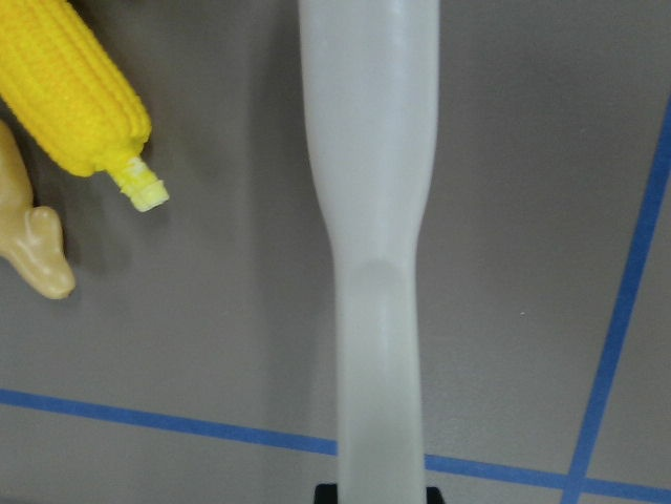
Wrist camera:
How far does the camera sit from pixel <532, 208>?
I'd say 25.7cm.
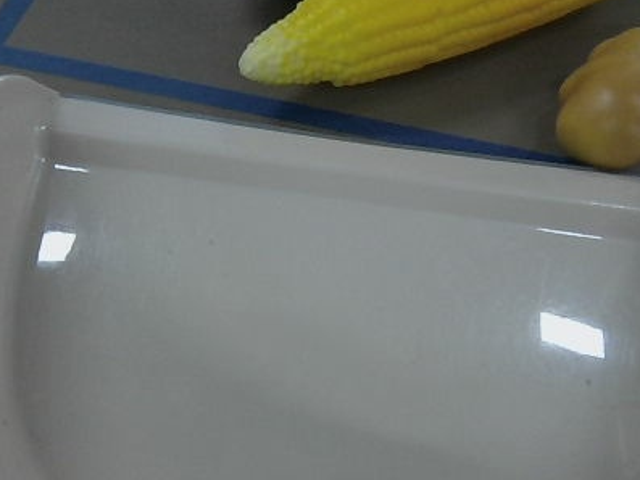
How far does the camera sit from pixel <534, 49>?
I'd say 31.1cm.
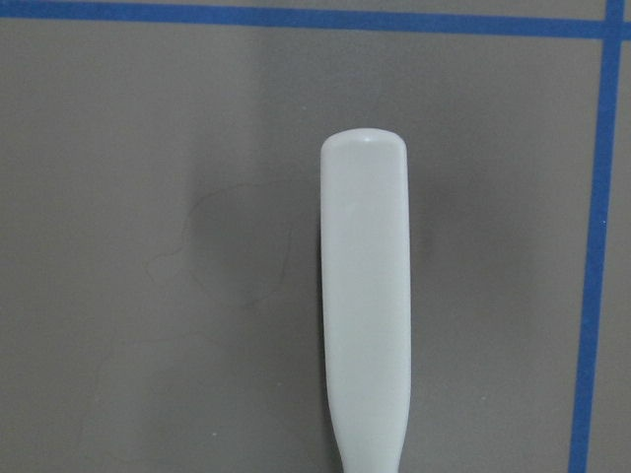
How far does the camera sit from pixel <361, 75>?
I'd say 25.0cm.
